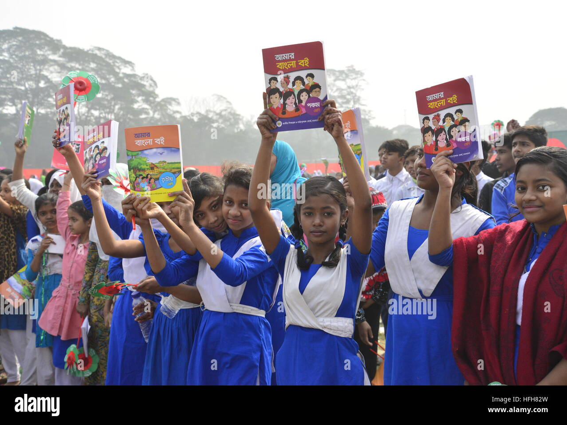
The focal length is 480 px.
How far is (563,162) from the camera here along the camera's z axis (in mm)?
2033

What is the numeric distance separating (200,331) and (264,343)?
0.37m

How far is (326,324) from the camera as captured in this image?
229cm

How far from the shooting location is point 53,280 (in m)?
4.47

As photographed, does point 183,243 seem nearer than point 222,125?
Yes

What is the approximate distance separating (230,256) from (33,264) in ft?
9.19

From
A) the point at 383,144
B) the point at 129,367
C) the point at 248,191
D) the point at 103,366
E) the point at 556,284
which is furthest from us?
the point at 383,144

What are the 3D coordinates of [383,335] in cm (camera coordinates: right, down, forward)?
(136, 166, 653)

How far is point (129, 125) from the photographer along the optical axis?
1960 centimetres

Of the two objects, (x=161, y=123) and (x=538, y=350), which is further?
(x=161, y=123)

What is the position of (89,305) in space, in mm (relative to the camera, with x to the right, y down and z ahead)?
(-1615, 779, 4020)

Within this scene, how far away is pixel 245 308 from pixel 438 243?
110 centimetres

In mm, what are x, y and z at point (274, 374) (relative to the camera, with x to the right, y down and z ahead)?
(-61, 1088, 3244)

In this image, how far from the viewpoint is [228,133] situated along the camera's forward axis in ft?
67.7

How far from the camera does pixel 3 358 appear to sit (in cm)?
529

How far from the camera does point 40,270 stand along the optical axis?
4.56 meters

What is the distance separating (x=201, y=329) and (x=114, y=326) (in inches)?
37.3

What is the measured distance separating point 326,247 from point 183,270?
875 mm

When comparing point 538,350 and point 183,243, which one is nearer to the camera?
point 538,350

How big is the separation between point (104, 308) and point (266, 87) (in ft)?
8.19

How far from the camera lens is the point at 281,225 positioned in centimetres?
297

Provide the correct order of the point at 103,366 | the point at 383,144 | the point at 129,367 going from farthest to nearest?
1. the point at 383,144
2. the point at 103,366
3. the point at 129,367

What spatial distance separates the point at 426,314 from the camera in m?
2.35
